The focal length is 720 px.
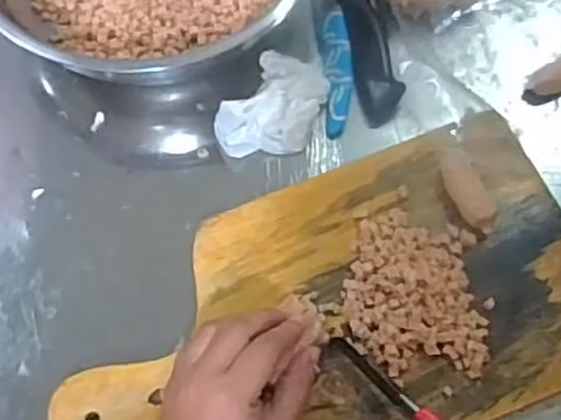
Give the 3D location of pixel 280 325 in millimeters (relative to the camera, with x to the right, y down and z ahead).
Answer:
(0, 67, 423)

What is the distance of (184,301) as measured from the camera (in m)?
0.469

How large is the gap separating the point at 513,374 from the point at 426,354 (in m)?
0.053

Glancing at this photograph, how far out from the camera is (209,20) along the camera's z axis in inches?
21.03

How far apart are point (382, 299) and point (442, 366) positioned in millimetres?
53

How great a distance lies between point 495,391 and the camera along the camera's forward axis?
435 millimetres

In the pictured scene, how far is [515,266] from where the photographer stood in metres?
0.463

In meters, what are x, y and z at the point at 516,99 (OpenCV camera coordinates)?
(0.171, -0.080, 0.530)

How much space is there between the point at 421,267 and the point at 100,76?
10.43 inches

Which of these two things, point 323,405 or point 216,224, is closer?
point 323,405

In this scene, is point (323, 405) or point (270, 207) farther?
point (270, 207)

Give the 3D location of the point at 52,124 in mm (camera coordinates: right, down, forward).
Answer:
(-168, -63, 529)

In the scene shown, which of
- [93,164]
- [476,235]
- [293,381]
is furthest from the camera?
[93,164]

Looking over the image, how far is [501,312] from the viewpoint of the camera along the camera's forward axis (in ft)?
1.479

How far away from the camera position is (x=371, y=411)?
1.422 feet

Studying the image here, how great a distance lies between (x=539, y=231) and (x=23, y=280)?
1.126 ft

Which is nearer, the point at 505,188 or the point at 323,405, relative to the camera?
the point at 323,405

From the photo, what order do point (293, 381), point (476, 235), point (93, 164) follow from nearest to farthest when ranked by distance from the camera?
point (293, 381) < point (476, 235) < point (93, 164)

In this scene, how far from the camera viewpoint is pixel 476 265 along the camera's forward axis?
1.520 ft

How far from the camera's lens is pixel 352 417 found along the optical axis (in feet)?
1.421

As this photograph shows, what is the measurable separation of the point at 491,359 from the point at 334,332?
97 millimetres

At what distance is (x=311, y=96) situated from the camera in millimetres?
510

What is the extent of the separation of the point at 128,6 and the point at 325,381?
307 millimetres
